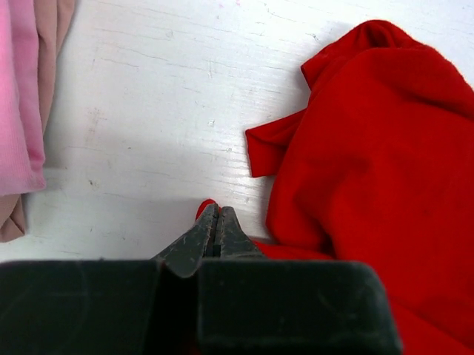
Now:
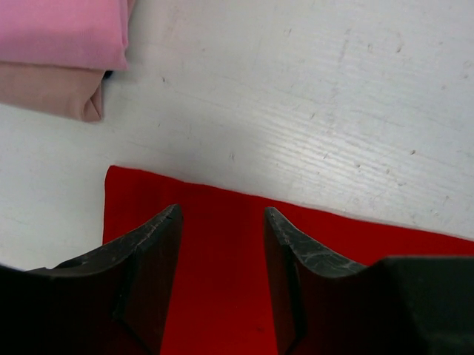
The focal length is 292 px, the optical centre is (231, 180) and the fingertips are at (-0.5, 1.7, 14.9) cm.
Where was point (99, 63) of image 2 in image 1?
[9, 191]
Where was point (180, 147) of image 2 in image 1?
[117, 250]
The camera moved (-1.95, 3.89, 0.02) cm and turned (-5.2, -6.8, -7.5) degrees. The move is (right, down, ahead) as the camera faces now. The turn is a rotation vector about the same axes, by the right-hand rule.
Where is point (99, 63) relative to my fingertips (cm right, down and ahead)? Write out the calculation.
In image 1: (9, 191)
Lens distortion: small
With the camera's turn undone = (9, 191) rotated by (5.2, 6.8, 7.5) degrees = (60, 140)
Shift in y = 140 - 63 = 77 px
Pixels from centre = 140 - 180 = -40 px
Depth = (focal length · move down - pixels from centre · move ahead) / shift = (292 · 3.89 - (-40) · 0.02) / 77 = (1135.88 - (-0.8)) / 77 = 1136.68 / 77 = 14.8 cm
Right of the camera = (x - centre x) · depth / focal length = (99 - 231) · 14.8 / 292 = -6.7 cm
Down from the camera = (y - centre y) · depth / focal length = (63 - 180) · 14.8 / 292 = -5.9 cm
Offset = (right, down, depth) - fingertips = (-6.7, -5.9, 14.8) - (-0.5, 1.7, 14.9) = (-6.2, -7.6, -0.1) cm
Between the fingers? no
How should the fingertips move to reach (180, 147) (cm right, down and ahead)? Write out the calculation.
In image 1: (117, 250)
Lens distortion: small
With the camera's turn undone = (117, 250) rotated by (5.2, 6.8, 7.5) degrees = (151, 208)
Shift in y = 208 - 147 = 61 px
Pixels from centre = 208 - 180 = 28 px
Depth = (focal length · move down - pixels from centre · move ahead) / shift = (292 · 3.89 - 28 · 0.02) / 61 = (1135.88 - 0.56) / 61 = 1135.32 / 61 = 18.6 cm
Right of the camera = (x - centre x) · depth / focal length = (180 - 231) · 18.6 / 292 = -3.2 cm
Down from the camera = (y - centre y) · depth / focal length = (147 - 180) · 18.6 / 292 = -2.1 cm
Offset = (right, down, depth) - fingertips = (-3.2, -2.1, 18.6) - (-0.5, 1.7, 14.9) = (-2.7, -3.8, 3.7) cm
Between the fingers? no
